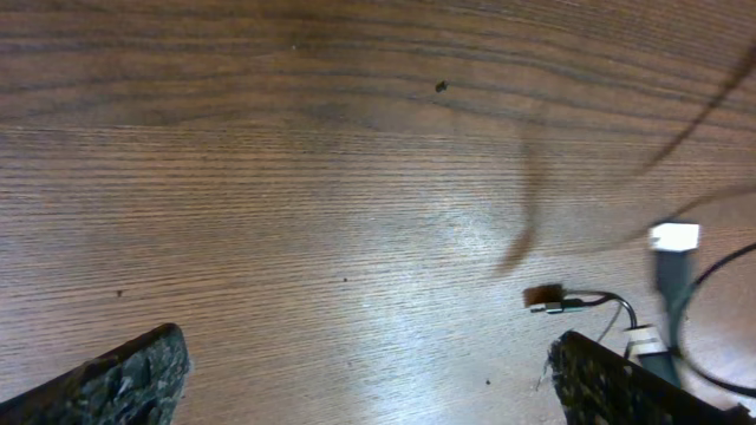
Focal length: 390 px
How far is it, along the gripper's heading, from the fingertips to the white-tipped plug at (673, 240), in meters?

0.148

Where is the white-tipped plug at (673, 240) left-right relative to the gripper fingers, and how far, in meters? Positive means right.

+0.196

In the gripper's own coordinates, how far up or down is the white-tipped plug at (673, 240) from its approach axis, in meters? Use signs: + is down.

+0.055

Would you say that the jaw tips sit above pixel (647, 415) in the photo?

yes

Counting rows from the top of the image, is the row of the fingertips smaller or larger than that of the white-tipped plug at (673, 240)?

larger

